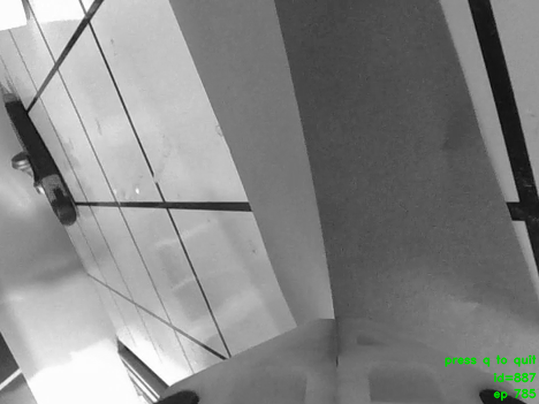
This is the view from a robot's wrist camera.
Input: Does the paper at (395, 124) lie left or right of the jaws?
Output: right
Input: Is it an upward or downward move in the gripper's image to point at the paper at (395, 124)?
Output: up
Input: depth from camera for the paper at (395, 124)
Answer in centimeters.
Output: 9.0
